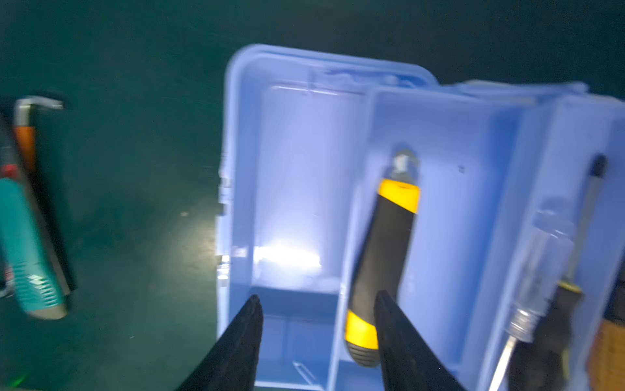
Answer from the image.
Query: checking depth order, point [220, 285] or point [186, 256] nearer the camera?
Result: point [220, 285]
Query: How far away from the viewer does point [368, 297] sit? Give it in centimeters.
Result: 16.4
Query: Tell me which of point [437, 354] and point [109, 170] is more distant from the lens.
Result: point [109, 170]
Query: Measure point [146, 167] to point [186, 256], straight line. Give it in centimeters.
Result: 10.2
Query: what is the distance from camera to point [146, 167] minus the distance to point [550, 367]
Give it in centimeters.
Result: 10.0
